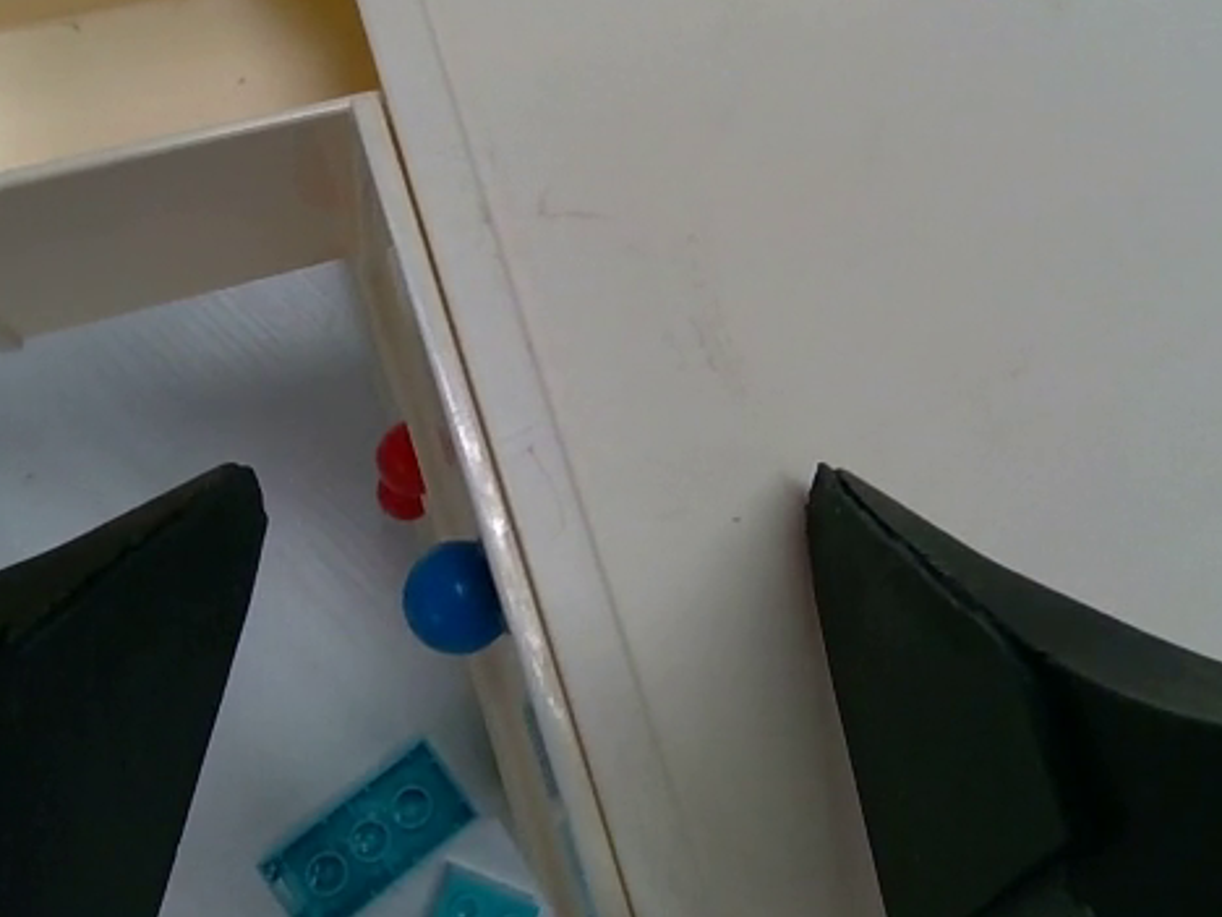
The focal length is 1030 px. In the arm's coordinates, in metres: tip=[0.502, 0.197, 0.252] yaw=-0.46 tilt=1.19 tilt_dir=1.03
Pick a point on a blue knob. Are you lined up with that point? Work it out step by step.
Blue knob: at (450, 599)
Where the gripper would land if it went straight down: (531, 492)
Offset right in the picture ≈ -0.010 m
Offset up in the picture ≈ -0.014 m
Picture right, in the arm's axes = (cos(yaw), sin(yaw)) = (cos(-0.46), sin(-0.46)) = (0.896, -0.444)
Picture up, in the arm's axes = (-sin(yaw), cos(yaw)) = (0.444, 0.896)
Move = offset right × picture right + offset up × picture up = -0.010 × (0.896, -0.444) + (-0.014) × (0.444, 0.896) = (-0.015, -0.008) m
New position = tip + move = (0.502, 0.197) + (-0.015, -0.008) = (0.487, 0.189) m
Distance to move = √((-0.015)² + (-0.008)²) = 0.017 m
Lined up (within 0.02 m)? 0.017 < 0.02, so yes
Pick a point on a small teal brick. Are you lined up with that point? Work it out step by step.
Small teal brick: at (408, 808)
Where the gripper would land if it went straight down: (531, 492)
Offset right in the picture ≈ -0.006 m
Offset up in the picture ≈ -0.067 m
Picture right, in the arm's axes = (cos(yaw), sin(yaw)) = (cos(-0.46), sin(-0.46)) = (0.896, -0.444)
Picture up, in the arm's axes = (-sin(yaw), cos(yaw)) = (0.444, 0.896)
Move = offset right × picture right + offset up × picture up = -0.006 × (0.896, -0.444) + (-0.067) × (0.444, 0.896) = (-0.035, -0.057) m
New position = tip + move = (0.502, 0.197) + (-0.035, -0.057) = (0.467, 0.140) m
Distance to move = √((-0.035)² + (-0.057)²) = 0.067 m
Lined up (within 0.02 m)? 0.067 ≥ 0.02, so no
